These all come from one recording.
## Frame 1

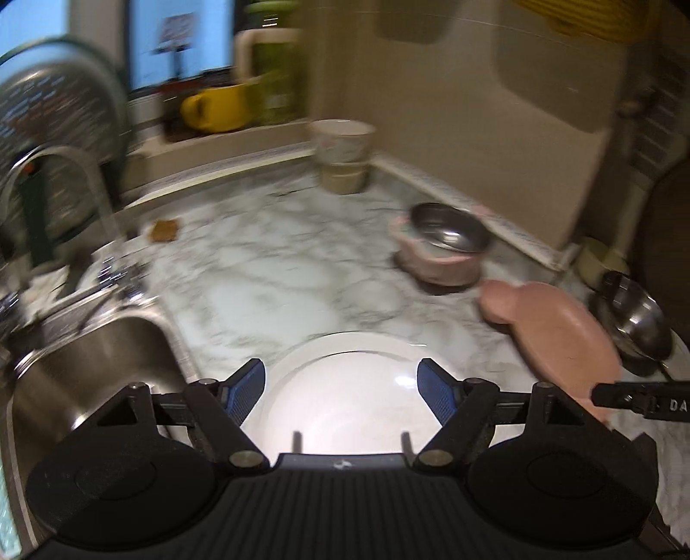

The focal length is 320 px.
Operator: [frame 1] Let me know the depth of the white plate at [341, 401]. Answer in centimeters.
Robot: About 30.5 cm from the camera.
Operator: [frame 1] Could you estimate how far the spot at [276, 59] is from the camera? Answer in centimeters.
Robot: About 45.5 cm from the camera.
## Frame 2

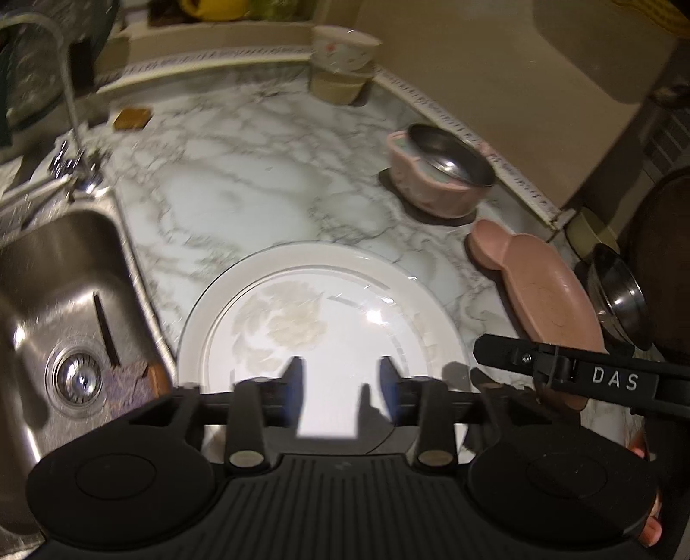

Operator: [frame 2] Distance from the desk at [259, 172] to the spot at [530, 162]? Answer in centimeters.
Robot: Roughly 35.4 cm.
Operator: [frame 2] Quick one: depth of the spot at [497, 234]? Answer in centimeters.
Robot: It's 35.9 cm away.
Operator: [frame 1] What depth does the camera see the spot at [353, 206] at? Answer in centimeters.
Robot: Maybe 58.7 cm.
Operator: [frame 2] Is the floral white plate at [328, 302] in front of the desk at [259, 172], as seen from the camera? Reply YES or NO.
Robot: YES
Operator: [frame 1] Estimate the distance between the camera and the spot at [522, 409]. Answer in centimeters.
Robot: I'd say 8.4 cm.
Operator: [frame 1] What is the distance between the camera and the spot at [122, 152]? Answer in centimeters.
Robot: Roughly 35.2 cm from the viewpoint.
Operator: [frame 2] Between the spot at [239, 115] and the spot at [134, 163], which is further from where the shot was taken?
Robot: Probably the spot at [239, 115].
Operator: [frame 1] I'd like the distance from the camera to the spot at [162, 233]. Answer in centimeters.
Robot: Roughly 46.6 cm.
